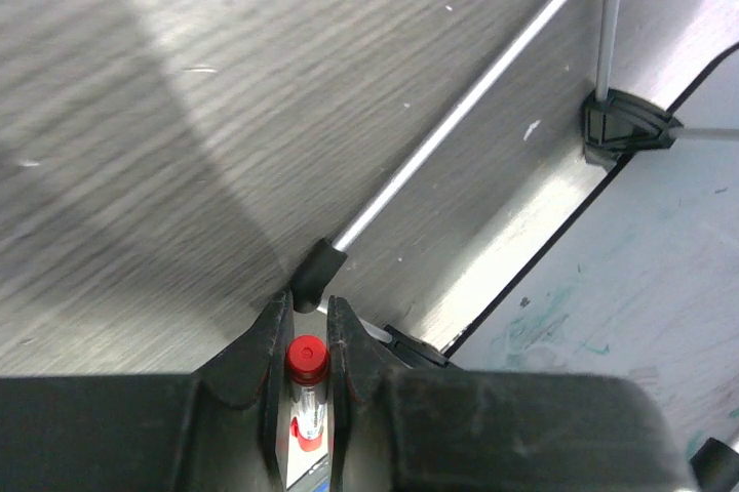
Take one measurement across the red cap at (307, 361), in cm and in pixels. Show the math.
Actual size ≈ 1.2 cm
Edges: (307, 335), (307, 384)
Size in pixels = 384 − 335 = 49 px
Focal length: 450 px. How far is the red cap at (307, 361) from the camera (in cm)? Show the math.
Distance = focal length × actual size / size in pixels = 450 × 1.2 / 49 = 11.0 cm
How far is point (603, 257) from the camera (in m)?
0.223
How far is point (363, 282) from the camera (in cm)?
18.2
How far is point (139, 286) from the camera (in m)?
0.105
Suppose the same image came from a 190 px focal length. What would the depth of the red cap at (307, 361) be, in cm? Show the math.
Distance = focal length × actual size / size in pixels = 190 × 1.2 / 49 = 4.7 cm
